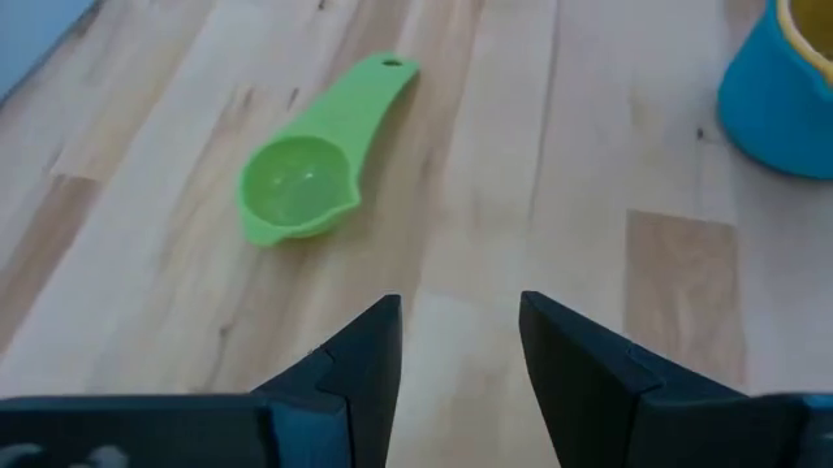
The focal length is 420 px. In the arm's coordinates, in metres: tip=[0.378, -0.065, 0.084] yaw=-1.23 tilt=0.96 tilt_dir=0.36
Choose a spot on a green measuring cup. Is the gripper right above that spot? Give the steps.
Green measuring cup: pixel (300, 194)
Where the gripper would land: (452, 386)
Error right in the image: about -0.070 m
Error up in the image: about 0.085 m
Image right, in the arm's axes = (cos(yaw), sin(yaw)) = (cos(-1.23), sin(-1.23)) = (0.334, -0.942)
Image up, in the arm's axes = (-sin(yaw), cos(yaw)) = (0.942, 0.334)
Move = error right * image right + error up * image up = -0.070 * (0.334, -0.942) + 0.085 * (0.942, 0.334) = (0.057, 0.094) m
New position = tip + move = (0.378, -0.065) + (0.057, 0.094) = (0.435, 0.029) m
Distance to move = sqrt(0.057^2 + 0.094^2) = 0.110 m
Lined up (within 0.02 m)? 0.110 >= 0.02, so no
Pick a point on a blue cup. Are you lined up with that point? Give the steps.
Blue cup: pixel (776, 89)
Where the gripper would land: (452, 386)
Error right in the image: about 0.135 m
Error up in the image: about 0.100 m
Image right, in the arm's axes = (cos(yaw), sin(yaw)) = (cos(-1.23), sin(-1.23)) = (0.334, -0.942)
Image up, in the arm's axes = (-sin(yaw), cos(yaw)) = (0.942, 0.334)
Move = error right * image right + error up * image up = 0.135 * (0.334, -0.942) + 0.100 * (0.942, 0.334) = (0.139, -0.094) m
New position = tip + move = (0.378, -0.065) + (0.139, -0.094) = (0.517, -0.159) m
Distance to move = sqrt(0.139^2 + (-0.094)^2) = 0.168 m
Lined up (within 0.02 m)? 0.168 >= 0.02, so no
